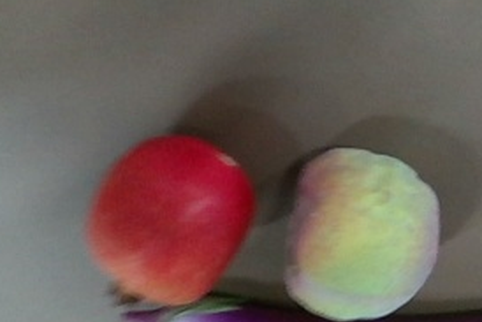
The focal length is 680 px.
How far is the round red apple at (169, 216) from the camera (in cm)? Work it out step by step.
True size: about 7.5 cm
Edge pixels: (124, 292), (212, 146)
Size in the image = sqrt((212 - 124)^2 + (292 - 146)^2) = 170 px
Depth = focal length * true size / size in the image = 680 * 7.5 / 170 = 30.0 cm
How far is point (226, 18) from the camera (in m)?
0.311
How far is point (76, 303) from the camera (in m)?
0.404
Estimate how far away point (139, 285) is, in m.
0.296
